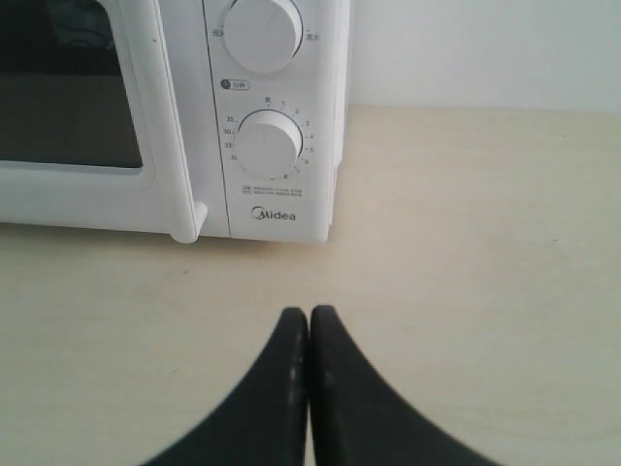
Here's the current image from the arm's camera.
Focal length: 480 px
[INFO] point (184,298) z distance from camera: 14.3 inches
[INFO] distance camera to point (263,47): 11.1 inches
[INFO] point (54,188) or point (453,36) nearer camera: point (54,188)
[INFO] point (263,47) → point (489,369) length: 9.7 inches
[INFO] more distant: point (489,369) or point (249,268): point (249,268)
